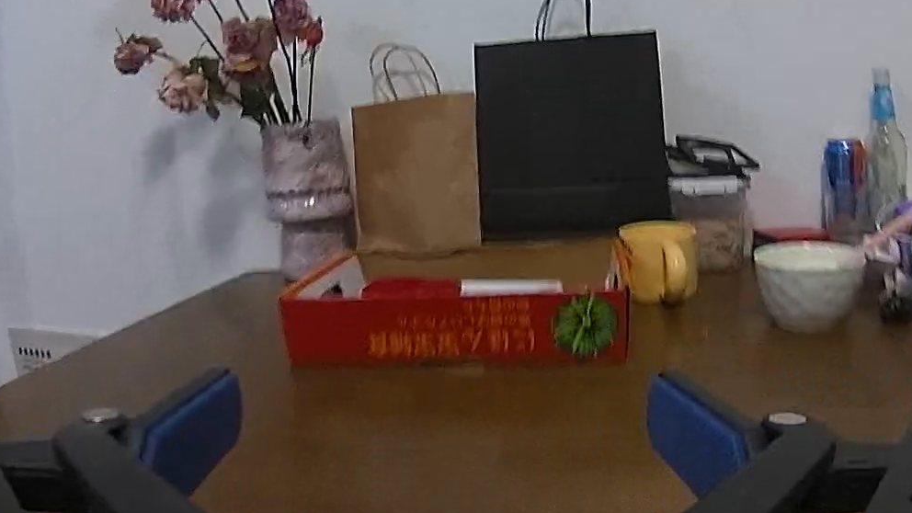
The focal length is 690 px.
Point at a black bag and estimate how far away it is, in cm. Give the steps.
Position in the image: (570, 115)
Edge pixels: (477, 107), (661, 97)
Apparent span = sqrt((661 - 477)^2 + (107 - 97)^2) = 184 px
Physical span: about 25.0 cm
Depth = focal length * physical span / apparent span = 690 * 25.0 / 184 = 93.8 cm
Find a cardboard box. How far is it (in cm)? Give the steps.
Position in the image: (330, 323)
Edge pixels: (281, 318), (627, 299)
Apparent span = sqrt((627 - 281)^2 + (318 - 299)^2) = 347 px
Physical span: about 32.5 cm
Depth = focal length * physical span / apparent span = 690 * 32.5 / 347 = 64.6 cm
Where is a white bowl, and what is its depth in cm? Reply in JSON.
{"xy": [810, 281], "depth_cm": 58.5}
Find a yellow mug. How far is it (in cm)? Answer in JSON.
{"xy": [656, 248], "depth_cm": 75.8}
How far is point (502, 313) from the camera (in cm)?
60.6
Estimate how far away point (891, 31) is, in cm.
85.1
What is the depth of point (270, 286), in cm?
101.6
